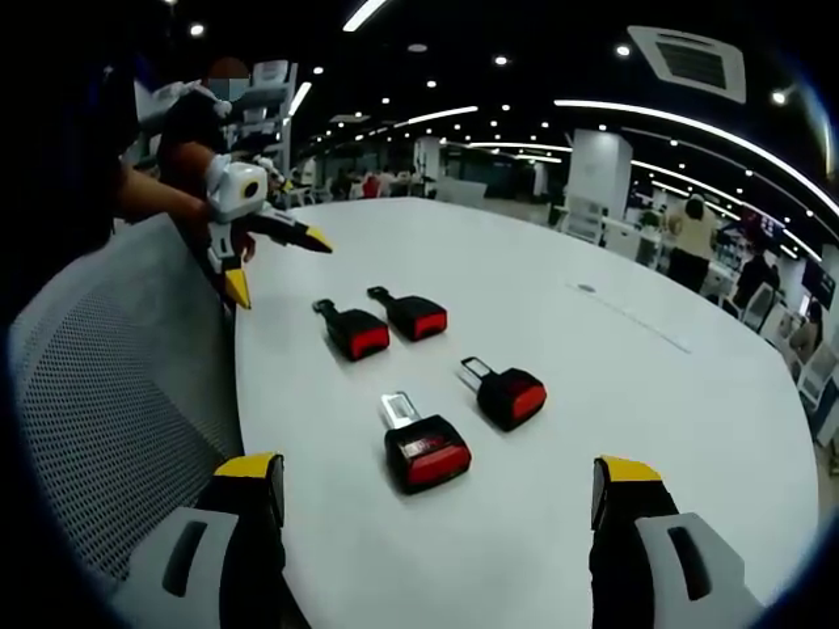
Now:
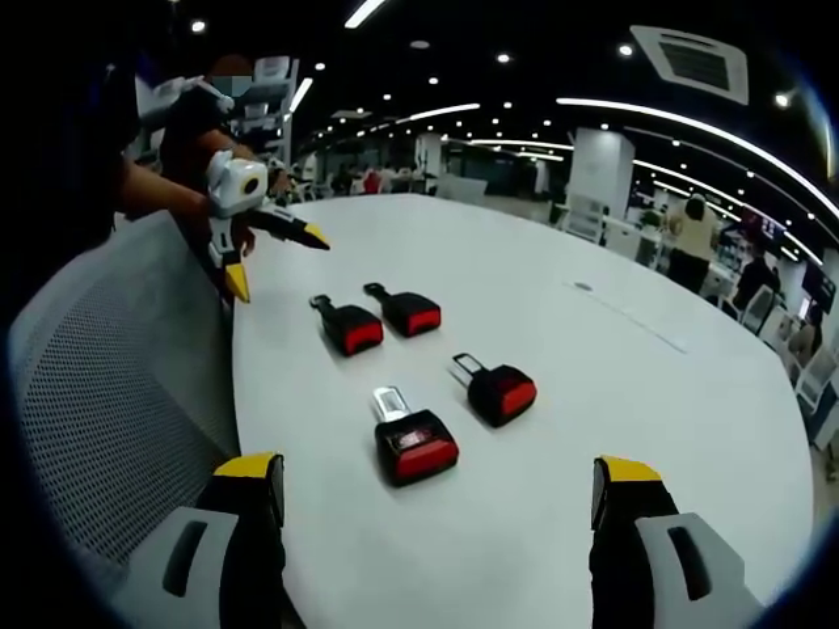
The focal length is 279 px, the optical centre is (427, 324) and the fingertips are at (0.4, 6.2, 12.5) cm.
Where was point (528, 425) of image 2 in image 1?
[537, 428]
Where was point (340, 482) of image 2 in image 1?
[346, 487]
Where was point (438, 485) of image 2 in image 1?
[450, 491]
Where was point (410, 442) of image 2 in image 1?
[422, 449]
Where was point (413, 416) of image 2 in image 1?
[423, 421]
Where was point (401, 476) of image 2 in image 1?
[413, 483]
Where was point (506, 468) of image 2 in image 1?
[517, 472]
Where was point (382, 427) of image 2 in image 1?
[392, 434]
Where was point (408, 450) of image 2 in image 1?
[420, 456]
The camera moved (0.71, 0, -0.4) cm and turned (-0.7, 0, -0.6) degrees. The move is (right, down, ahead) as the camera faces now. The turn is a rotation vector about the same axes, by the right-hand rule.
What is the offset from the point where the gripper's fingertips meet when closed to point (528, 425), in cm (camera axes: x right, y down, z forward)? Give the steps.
Same point in image 1: (537, 428)
Lens distortion: too large to triangulate
Estimated depth ≈ 22.6 cm
Right of the camera ≈ 9.1 cm
Down from the camera ≈ 9.0 cm
Offset = (right, down, depth) − fingertips = (9.1, 9.0, 22.6) − (0.4, 6.2, 12.5) = (8.7, 2.8, 10.1) cm
Between the fingers? no
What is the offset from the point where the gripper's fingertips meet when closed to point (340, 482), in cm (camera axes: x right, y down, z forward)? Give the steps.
Same point in image 1: (346, 487)
Lens distortion: too large to triangulate
Estimated depth ≈ 16.9 cm
Right of the camera ≈ -6.3 cm
Down from the camera ≈ 11.4 cm
Offset = (right, down, depth) − fingertips = (-6.3, 11.4, 16.9) − (0.4, 6.2, 12.5) = (-6.7, 5.2, 4.4) cm
Between the fingers? no
